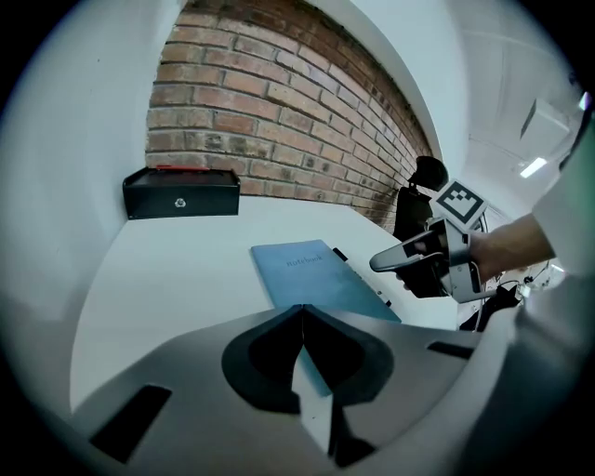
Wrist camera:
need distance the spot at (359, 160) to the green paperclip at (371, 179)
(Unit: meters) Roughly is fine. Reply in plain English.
No green paperclip in view, so I can't say.
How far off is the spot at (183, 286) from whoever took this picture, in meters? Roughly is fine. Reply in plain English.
The spot at (183, 286) sits 0.13 metres from the camera.
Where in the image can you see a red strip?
(183, 168)
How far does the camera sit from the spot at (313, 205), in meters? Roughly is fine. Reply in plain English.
The camera is separated from the spot at (313, 205) by 0.53 metres.
